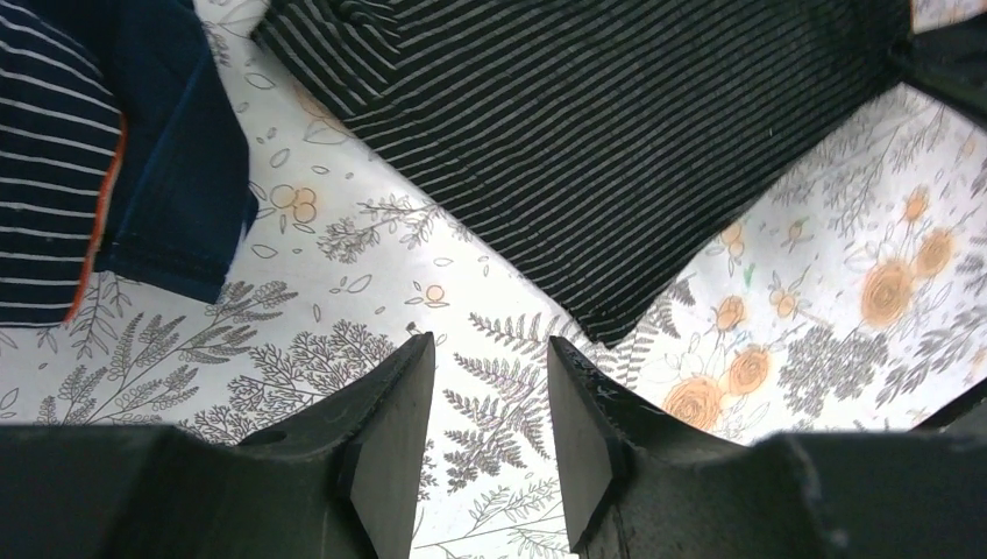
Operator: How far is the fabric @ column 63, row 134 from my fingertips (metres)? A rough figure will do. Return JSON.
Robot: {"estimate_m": 0.13}
